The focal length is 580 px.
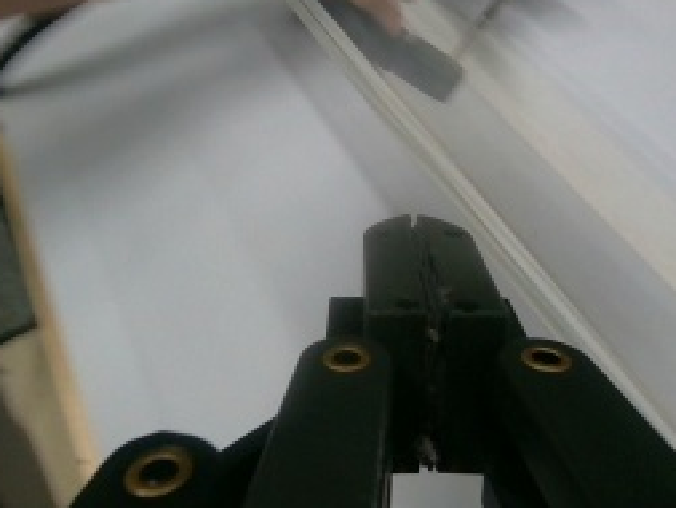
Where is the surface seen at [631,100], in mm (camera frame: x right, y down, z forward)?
(169, -88, 325)

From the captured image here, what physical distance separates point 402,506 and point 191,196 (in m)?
0.179

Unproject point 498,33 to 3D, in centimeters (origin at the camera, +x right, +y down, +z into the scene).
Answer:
(10.2, -14.0, 36.2)

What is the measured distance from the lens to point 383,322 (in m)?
0.080

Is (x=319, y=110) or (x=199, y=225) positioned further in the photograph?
(x=319, y=110)

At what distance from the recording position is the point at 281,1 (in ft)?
1.273

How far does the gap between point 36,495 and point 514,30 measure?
1.254 ft

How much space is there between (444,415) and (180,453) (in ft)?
0.120

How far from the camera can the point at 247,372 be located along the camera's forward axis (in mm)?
248

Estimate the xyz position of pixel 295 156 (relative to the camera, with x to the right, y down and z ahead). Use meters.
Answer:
(-0.023, -0.052, 0.312)

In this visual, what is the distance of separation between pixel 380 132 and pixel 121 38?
0.186 meters

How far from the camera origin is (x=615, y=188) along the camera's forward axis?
0.958 ft

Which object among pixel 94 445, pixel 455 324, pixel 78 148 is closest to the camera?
pixel 455 324

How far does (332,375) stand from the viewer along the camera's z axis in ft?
0.232

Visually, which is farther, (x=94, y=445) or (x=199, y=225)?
(x=199, y=225)

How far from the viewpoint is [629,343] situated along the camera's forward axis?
246 mm

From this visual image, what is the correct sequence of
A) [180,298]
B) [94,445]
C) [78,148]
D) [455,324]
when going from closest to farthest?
[455,324] → [94,445] → [180,298] → [78,148]

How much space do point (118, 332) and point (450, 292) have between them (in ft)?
0.699

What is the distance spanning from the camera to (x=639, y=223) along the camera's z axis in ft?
0.918

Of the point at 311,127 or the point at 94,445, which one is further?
the point at 311,127

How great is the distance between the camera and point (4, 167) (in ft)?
1.057

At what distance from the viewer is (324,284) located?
0.268 m

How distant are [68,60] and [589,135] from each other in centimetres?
31.5
